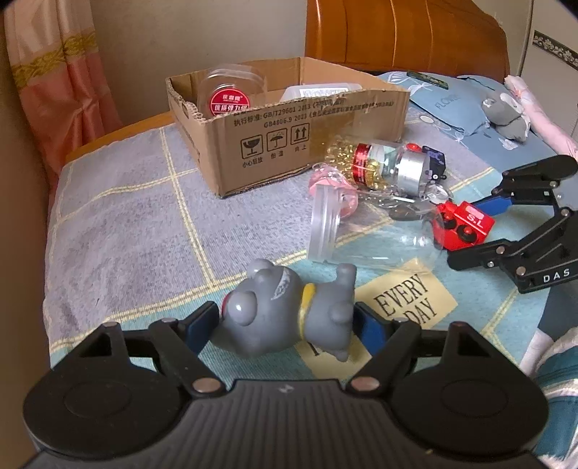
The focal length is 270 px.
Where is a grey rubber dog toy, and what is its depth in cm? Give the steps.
Location: (271, 311)
Opposite edges: (222, 306), (352, 313)
Size in pixels = sqrt((352 - 222)**2 + (313 - 306)**2) = 130 px
Real size ~ 6.1 cm
Distance = focal length * real size / size in pixels = 270 * 6.1 / 130 = 12.7 cm
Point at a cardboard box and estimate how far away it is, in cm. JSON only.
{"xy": [292, 132], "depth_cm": 22.5}
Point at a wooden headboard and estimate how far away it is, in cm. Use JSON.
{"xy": [438, 36], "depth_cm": 82.8}
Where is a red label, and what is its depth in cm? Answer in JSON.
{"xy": [225, 100], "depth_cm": 24.7}
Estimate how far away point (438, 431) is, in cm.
3.9
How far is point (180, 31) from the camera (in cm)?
63.4
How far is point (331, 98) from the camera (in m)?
0.221
